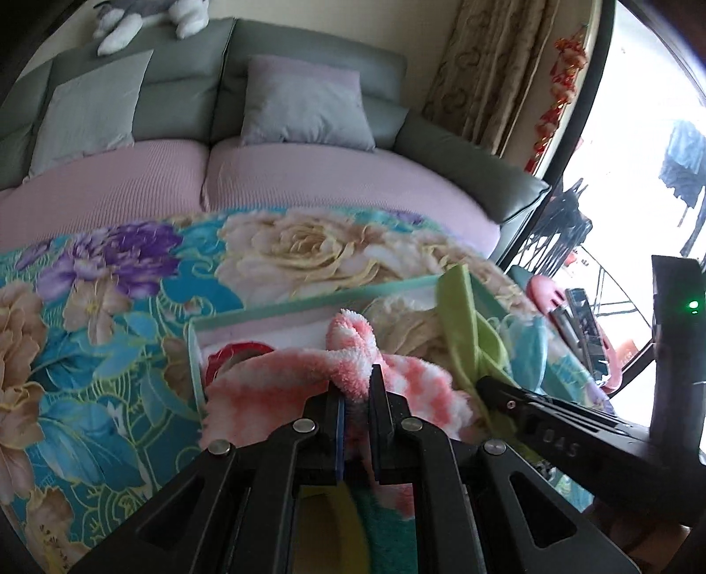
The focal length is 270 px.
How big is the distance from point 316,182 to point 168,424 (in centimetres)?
45.8

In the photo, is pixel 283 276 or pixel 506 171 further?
pixel 506 171

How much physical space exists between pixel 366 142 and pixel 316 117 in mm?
175

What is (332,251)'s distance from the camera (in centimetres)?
31.3

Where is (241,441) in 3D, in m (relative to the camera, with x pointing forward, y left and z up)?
(0.098, 0.047, -0.058)

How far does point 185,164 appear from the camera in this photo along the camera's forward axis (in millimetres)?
453

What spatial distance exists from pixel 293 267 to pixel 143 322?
15.9 cm

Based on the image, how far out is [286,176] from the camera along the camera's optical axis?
465mm

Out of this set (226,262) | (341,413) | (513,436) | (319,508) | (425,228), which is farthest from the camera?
(425,228)

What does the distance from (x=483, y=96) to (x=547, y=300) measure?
102.8 cm

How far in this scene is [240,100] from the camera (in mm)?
635

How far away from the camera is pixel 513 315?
0.773ft

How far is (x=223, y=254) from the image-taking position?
0.259 meters

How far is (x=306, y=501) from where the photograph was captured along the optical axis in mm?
120

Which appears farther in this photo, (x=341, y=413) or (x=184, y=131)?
(x=184, y=131)

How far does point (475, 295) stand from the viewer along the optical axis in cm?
29.6

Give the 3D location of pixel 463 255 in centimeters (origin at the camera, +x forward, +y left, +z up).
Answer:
(39.3, -17.4, 7.6)

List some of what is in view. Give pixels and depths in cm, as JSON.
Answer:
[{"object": "pink-and-white fuzzy sock", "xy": [353, 353], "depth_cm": 11.1}]
